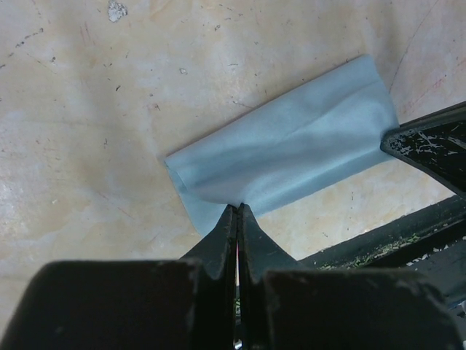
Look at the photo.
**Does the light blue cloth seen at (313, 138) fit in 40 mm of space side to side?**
no

